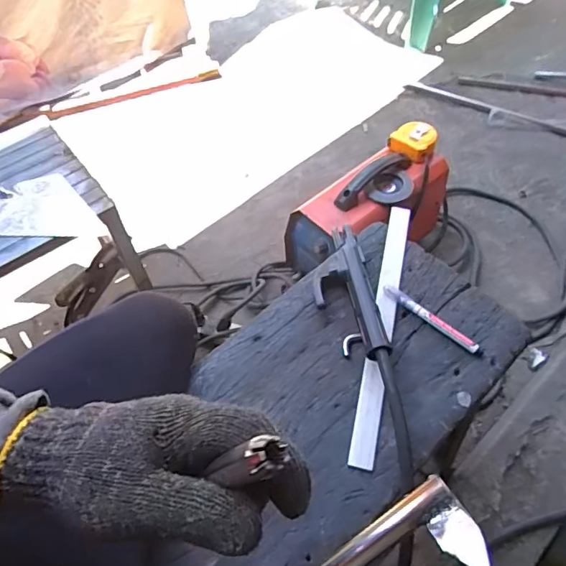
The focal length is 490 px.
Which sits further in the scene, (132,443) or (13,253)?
(13,253)

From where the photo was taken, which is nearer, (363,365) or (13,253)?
(363,365)

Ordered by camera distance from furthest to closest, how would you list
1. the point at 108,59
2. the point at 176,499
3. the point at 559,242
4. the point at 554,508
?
the point at 108,59 → the point at 559,242 → the point at 554,508 → the point at 176,499

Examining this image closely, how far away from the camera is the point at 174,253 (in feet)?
3.735

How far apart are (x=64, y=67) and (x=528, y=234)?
1.324 m

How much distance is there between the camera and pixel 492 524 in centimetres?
74.7

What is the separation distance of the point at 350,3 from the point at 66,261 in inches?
52.36

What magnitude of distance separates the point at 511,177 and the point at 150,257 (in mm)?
926

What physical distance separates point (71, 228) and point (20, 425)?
44.9 centimetres

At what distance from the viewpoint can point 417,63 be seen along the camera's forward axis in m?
1.515

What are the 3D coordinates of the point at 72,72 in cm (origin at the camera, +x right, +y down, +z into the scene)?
(-60.8, -60.8, 142.3)

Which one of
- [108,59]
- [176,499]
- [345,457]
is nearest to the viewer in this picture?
[176,499]

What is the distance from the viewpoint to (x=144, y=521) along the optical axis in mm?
249

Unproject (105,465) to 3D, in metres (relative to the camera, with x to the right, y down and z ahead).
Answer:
(-0.093, 0.096, 0.259)

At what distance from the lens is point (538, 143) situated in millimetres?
1327

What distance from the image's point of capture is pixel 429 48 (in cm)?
154.8

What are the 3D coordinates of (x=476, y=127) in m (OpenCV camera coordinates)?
(0.539, -0.433, 1.374)

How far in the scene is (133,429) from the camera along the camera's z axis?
27.0cm

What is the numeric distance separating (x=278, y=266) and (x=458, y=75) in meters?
0.902

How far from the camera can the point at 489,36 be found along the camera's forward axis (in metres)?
1.606

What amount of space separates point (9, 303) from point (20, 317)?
3.9cm

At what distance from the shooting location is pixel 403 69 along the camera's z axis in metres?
1.503

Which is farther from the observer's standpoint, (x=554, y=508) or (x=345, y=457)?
(x=554, y=508)
